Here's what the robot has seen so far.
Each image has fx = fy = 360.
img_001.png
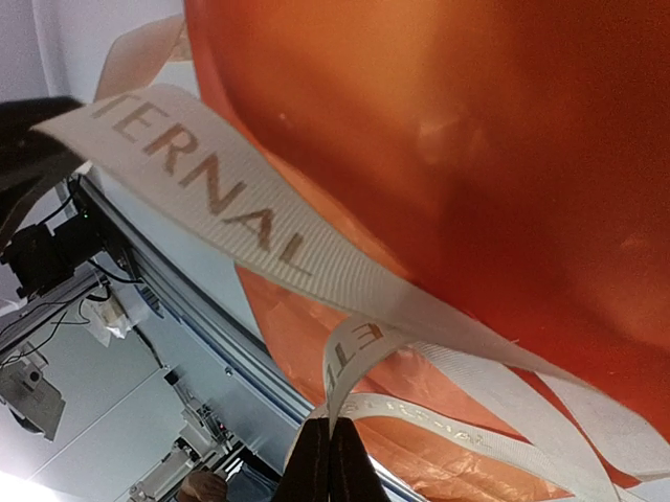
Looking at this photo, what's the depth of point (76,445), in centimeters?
130.1 centimetres
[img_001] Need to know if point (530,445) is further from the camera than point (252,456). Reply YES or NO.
NO
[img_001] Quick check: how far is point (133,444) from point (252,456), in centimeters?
121.4 centimetres
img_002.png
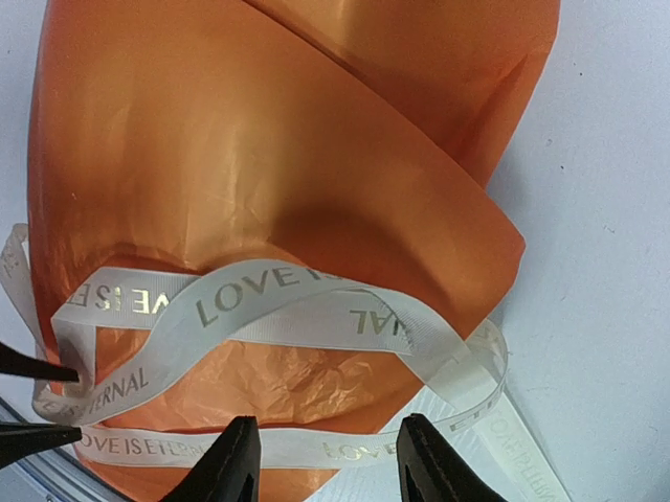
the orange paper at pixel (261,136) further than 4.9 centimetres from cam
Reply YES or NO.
YES
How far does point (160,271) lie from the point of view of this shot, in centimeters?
12.2 centimetres
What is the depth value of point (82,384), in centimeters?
14.6 centimetres
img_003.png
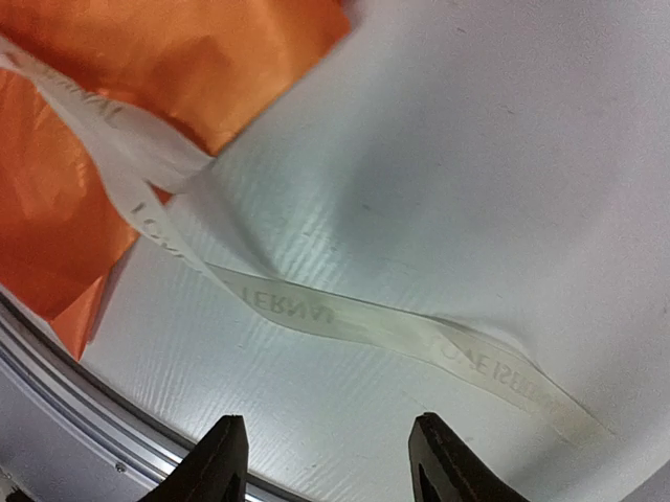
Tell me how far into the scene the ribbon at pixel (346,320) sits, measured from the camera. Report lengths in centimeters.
18.1 centimetres
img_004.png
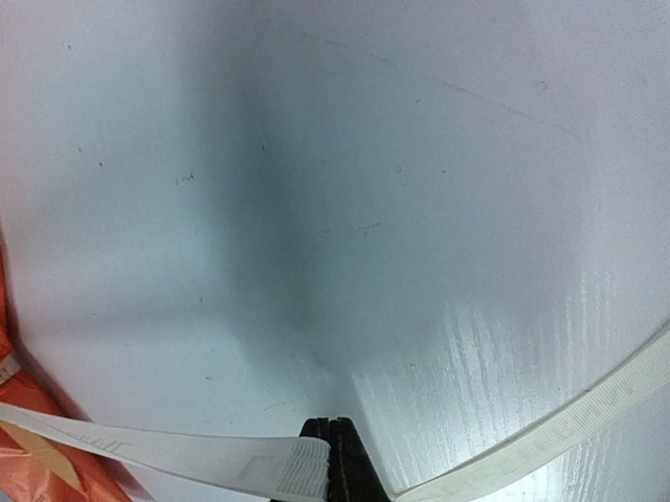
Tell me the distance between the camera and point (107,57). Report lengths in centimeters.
9.3 centimetres
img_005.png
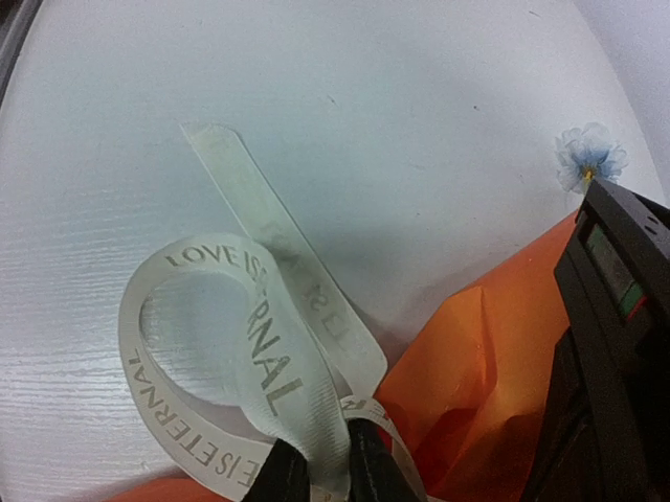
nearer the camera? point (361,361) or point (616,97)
point (361,361)
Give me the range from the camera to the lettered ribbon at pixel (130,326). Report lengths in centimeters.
14.5 centimetres
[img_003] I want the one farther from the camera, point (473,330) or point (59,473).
point (59,473)
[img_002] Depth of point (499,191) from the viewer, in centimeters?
14.6 centimetres
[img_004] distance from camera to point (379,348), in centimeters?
10.4 centimetres
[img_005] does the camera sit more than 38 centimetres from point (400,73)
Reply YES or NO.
NO
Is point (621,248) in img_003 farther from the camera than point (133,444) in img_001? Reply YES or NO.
NO
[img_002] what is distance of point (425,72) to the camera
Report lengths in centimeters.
11.4 centimetres
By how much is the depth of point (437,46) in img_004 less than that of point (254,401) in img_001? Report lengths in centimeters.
31.4 centimetres
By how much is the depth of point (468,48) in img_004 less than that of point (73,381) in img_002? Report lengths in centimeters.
7.0 centimetres
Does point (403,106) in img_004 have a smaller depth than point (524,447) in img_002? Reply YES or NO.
YES
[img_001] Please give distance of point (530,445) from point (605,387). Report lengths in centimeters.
4.5 centimetres
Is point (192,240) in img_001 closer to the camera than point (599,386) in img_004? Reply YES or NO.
NO
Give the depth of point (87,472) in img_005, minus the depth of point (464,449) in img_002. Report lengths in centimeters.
-4.1 centimetres
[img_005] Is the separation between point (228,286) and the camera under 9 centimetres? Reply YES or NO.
NO
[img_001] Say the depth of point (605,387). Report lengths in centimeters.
7.6 centimetres
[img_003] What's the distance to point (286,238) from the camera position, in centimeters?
17.1 centimetres
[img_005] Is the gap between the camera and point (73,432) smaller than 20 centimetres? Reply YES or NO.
YES
